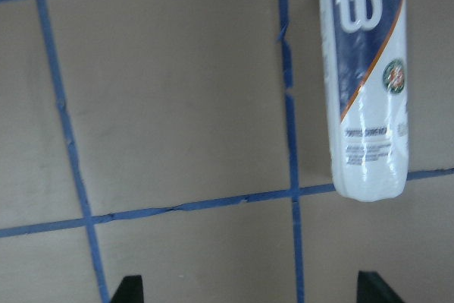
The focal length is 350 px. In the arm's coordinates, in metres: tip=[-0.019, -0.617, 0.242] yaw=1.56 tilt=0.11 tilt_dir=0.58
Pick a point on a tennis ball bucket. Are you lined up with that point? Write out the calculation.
Tennis ball bucket: at (365, 86)
Spot straight below the gripper: (219, 168)
Error right in the image ~ 0.131 m
Error up in the image ~ 0.087 m
Image right, in the arm's axes = (cos(yaw), sin(yaw)) = (cos(1.56), sin(1.56)) = (0.011, 1.000)
Image up, in the arm's axes = (-sin(yaw), cos(yaw)) = (-1.000, 0.011)
Move = error right * image right + error up * image up = 0.131 * (0.011, 1.000) + 0.087 * (-1.000, 0.011) = (-0.086, 0.132) m
Target = tip + move = (-0.019, -0.617) + (-0.086, 0.132) = (-0.105, -0.485) m
Length of the move = sqrt((-0.086)**2 + 0.132**2) = 0.158 m
Lined up (within 0.02 m)? 0.158 >= 0.02, so no
